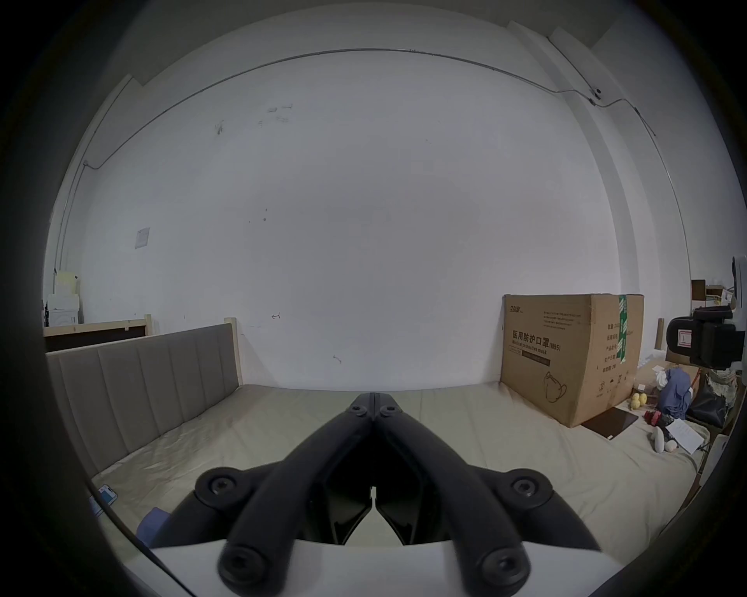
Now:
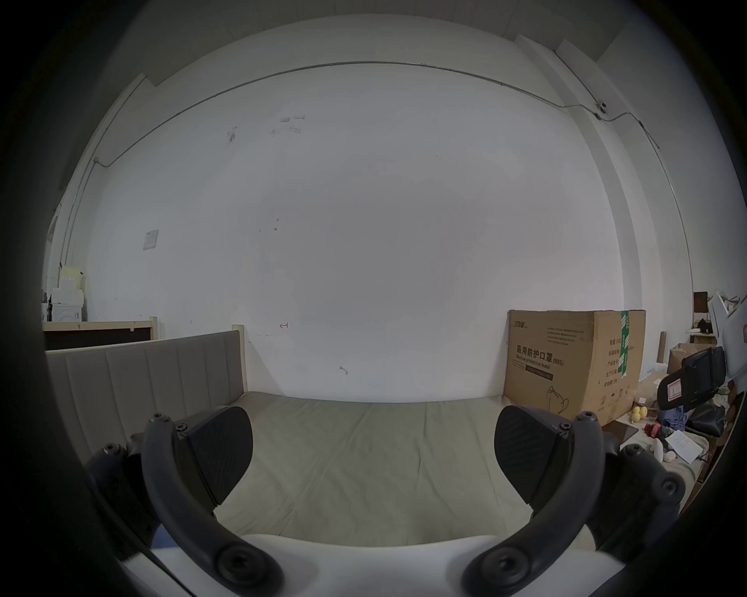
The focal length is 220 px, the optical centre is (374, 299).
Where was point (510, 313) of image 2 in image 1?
[505, 297]
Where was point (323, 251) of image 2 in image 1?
[312, 239]
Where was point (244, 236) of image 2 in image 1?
[233, 228]
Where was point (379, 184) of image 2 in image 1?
[368, 170]
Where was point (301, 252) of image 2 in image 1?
[291, 241]
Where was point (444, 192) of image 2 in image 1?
[434, 176]
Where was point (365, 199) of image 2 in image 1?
[354, 185]
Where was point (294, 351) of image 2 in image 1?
[287, 342]
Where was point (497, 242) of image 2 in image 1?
[490, 226]
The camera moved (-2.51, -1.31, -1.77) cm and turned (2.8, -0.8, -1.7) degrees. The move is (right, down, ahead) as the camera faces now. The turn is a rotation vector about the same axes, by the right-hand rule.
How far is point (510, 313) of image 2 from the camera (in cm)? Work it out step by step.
Match in image 1: (505, 297)
Lens distortion: too large to triangulate
Estimated depth ≈ 110.3 cm
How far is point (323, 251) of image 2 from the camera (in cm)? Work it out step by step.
Match in image 1: (312, 239)
Lens distortion: small
Corrected for the turn = (312, 239) rotated by (-2.8, 0.8, 1.7) degrees = (318, 249)
Parallax in x = 318 − 323 = -5 px, too small to triangulate
Estimated depth ≈ 113.7 cm
